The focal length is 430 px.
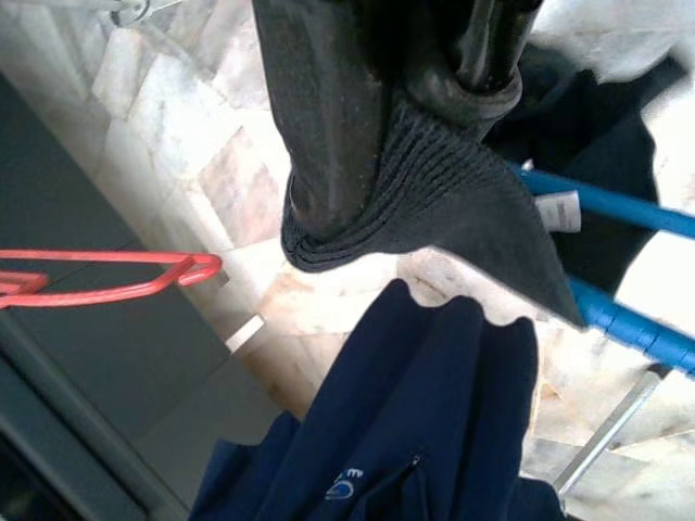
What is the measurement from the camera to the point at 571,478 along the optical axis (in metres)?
0.764

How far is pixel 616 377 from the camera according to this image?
0.876 metres

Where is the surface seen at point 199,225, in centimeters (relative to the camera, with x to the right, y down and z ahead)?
(-42.6, -11.6, 124.4)

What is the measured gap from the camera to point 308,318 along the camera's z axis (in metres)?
1.212

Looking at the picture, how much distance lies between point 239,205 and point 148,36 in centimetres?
44.2

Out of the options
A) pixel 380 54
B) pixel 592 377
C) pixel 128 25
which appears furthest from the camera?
pixel 592 377

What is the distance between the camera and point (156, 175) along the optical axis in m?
1.225

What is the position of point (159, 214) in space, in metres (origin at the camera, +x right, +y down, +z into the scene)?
(-0.567, -0.154, 1.301)

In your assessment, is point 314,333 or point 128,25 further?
point 314,333

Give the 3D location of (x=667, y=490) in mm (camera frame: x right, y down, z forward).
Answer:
(693, 488, 937)

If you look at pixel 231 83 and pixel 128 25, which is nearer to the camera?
pixel 128 25

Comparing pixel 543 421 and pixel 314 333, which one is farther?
pixel 314 333

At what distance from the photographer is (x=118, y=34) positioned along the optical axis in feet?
3.450

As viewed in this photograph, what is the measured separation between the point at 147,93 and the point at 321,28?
1.215 m

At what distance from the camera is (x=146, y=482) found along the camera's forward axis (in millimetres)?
851

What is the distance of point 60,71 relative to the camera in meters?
1.200

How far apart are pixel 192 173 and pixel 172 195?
0.420 ft

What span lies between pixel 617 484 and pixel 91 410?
1143mm

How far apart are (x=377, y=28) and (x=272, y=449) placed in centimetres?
51.8

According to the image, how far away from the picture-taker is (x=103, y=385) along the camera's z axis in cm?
86.3

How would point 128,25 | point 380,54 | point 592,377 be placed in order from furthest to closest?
point 592,377, point 128,25, point 380,54

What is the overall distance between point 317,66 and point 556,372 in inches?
39.59

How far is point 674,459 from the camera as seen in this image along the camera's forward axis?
2.948 ft
